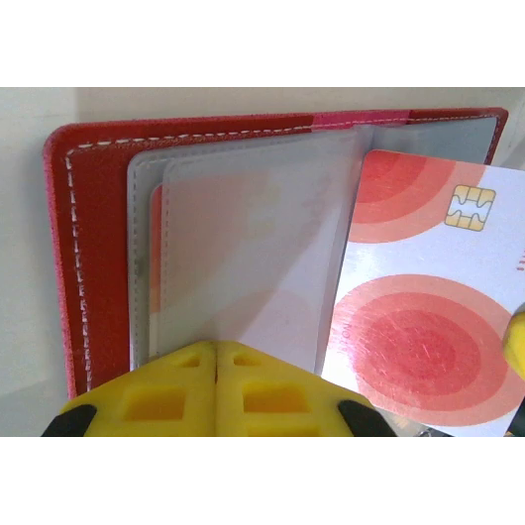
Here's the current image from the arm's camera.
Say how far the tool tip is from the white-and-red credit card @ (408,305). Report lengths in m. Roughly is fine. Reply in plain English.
It's 0.06 m.
